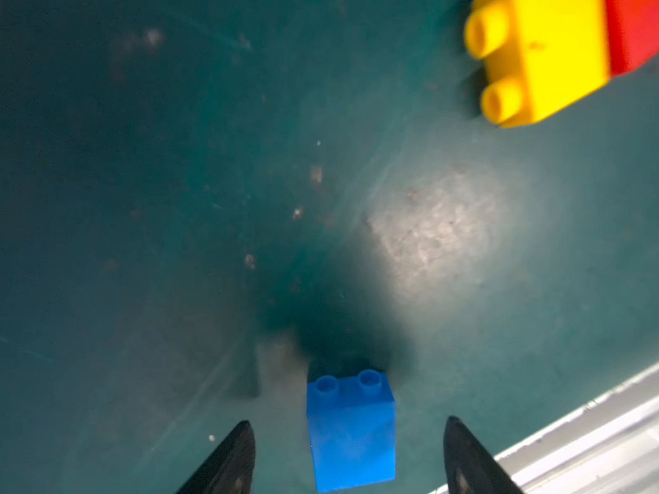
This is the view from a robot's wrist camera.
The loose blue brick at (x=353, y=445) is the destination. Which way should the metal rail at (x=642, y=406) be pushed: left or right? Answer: left
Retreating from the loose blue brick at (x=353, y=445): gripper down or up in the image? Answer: up
